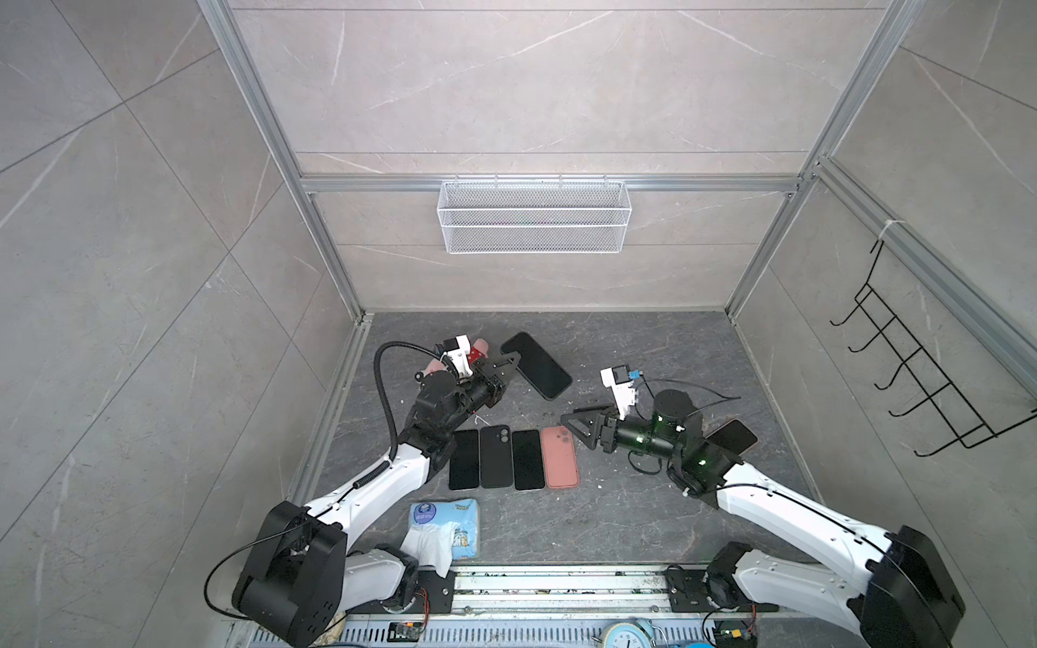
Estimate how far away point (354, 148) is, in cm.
88.8
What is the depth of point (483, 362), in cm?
70.3
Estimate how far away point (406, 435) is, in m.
0.628
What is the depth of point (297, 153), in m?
0.895
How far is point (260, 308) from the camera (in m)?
0.830
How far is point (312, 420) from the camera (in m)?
1.035
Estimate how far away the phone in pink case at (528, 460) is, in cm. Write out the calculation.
Edge pixels: (527, 430), (529, 489)
Physical size ≈ 13.8 cm
Size in pixels = √((529 - 527)² + (489 - 430)²) = 59 px
Focal length ≈ 390 px
Depth = focal length · physical size / size in pixels = 390 · 13.8 / 59 = 91.2 cm
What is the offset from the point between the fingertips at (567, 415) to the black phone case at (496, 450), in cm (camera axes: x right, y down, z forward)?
-14.7, 11.7, 19.4
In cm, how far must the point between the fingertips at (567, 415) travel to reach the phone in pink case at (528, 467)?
24.1
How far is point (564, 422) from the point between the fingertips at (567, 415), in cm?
3.5
